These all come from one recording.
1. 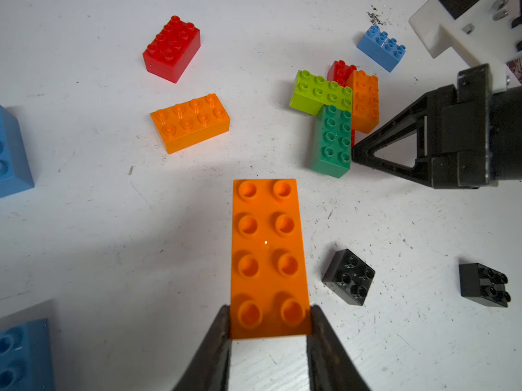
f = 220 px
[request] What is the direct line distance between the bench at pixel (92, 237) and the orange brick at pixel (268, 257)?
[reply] 6.0 inches
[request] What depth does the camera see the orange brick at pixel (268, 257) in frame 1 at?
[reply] 3.6 inches
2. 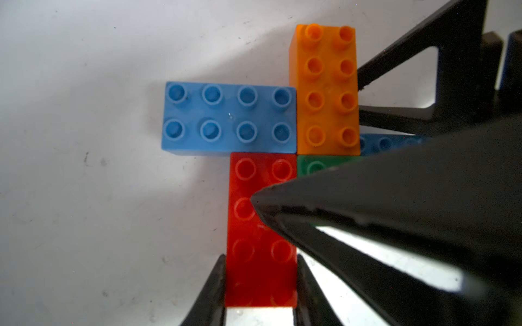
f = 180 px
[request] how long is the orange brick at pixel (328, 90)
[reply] 2.4 inches
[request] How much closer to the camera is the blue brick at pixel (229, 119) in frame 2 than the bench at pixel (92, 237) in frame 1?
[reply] 3.2 inches
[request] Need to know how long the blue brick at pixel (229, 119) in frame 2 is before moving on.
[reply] 2.4 inches
